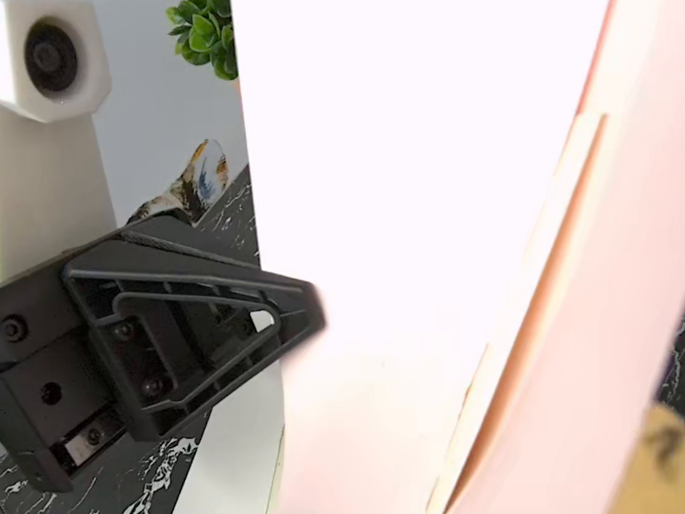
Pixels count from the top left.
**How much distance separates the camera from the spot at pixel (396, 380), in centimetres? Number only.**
14.4

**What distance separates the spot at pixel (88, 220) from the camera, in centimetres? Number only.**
20.4

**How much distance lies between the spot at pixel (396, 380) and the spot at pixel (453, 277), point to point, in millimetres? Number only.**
35

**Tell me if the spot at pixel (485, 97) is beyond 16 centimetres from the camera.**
no

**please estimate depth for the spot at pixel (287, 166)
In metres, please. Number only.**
0.188

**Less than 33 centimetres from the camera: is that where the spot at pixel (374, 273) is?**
yes

